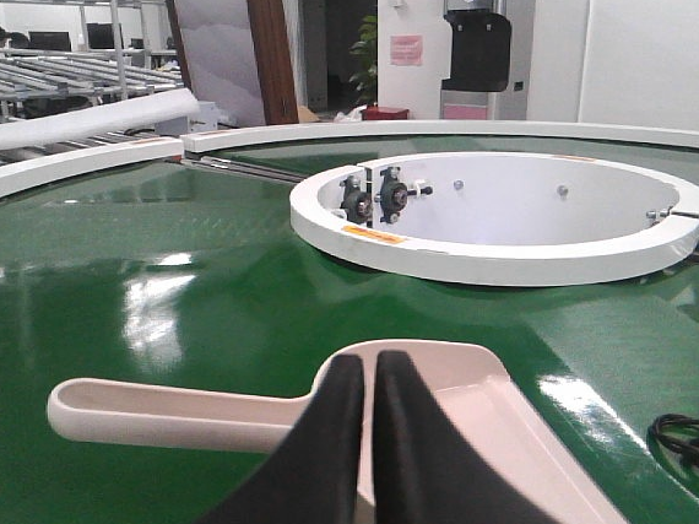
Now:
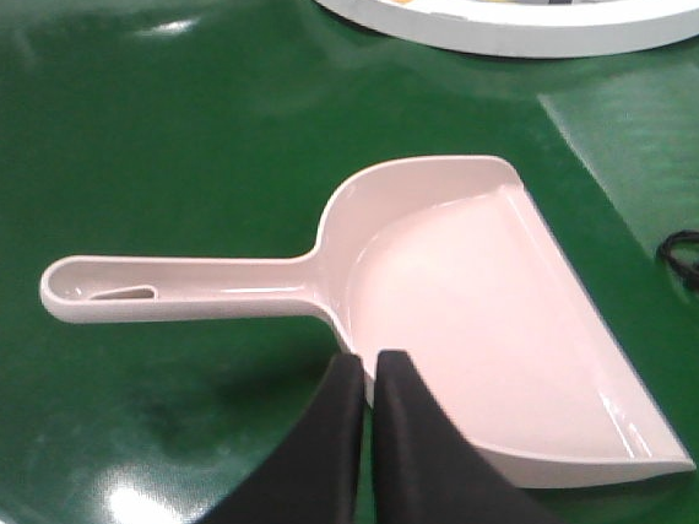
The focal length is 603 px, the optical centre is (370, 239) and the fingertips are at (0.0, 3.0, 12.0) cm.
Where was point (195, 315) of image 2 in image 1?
[190, 438]
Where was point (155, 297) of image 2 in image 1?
[154, 419]
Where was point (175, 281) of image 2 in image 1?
[175, 413]
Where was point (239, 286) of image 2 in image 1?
[236, 420]
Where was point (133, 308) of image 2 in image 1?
[132, 422]
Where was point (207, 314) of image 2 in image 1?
[202, 439]
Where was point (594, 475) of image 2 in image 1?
out of view
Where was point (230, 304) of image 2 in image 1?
[227, 426]
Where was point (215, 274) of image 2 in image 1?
[213, 410]
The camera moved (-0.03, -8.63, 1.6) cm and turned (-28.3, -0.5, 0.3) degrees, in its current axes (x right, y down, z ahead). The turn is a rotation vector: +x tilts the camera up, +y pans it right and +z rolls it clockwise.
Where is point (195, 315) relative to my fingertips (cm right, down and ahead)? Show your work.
In image 1: (190, 438)
Lens distortion: small
With the camera's turn undone = (190, 438) rotated by (28.3, 0.5, -0.3) degrees = (202, 133)
Parallax in y = 133 − 315 = -182 px
Pixels from centre = 133 − 239 = -106 px
Depth = (focal length × move down − pixels from centre × move ahead) / parallax = (603 × (-8.63) − (-106) × 1.6) / (-182) = (-5203.89 − (-169.6)) / (-182) = -5034.29 / (-182) = 27.7 cm
Right of the camera = (x − centre x) × depth / focal length = (195 − 370) × 27.7 / 603 = -8.0 cm
Down from the camera = (y − centre y) × depth / focal length = (315 − 239) × 27.7 / 603 = 3.5 cm
From the fingertips = (right, down, depth) − fingertips = (-8.0, 3.5, 27.7) − (0.0, 3.0, 12.0) = (-8.0, 0.5, 15.7) cm
Would closing now pinch that exact spot? no
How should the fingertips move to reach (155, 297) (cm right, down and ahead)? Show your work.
In image 1: (154, 419)
Lens distortion: small
With the camera's turn undone = (154, 419) rotated by (28.3, 0.5, -0.3) degrees = (165, 115)
Parallax in y = 115 − 297 = -182 px
Pixels from centre = 115 − 239 = -124 px
Depth = (focal length × move down − pixels from centre × move ahead) / parallax = (603 × (-8.63) − (-124) × 1.6) / (-182) = (-5203.89 − (-198.4)) / (-182) = -5005.49 / (-182) = 27.5 cm
Right of the camera = (x − centre x) × depth / focal length = (155 − 370) × 27.5 / 603 = -9.8 cm
Down from the camera = (y − centre y) × depth / focal length = (297 − 239) × 27.5 / 603 = 2.6 cm
From the fingertips = (right, down, depth) − fingertips = (-9.8, 2.6, 27.5) − (0.0, 3.0, 12.0) = (-9.8, -0.4, 15.5) cm
Would closing now pinch that exact spot? no
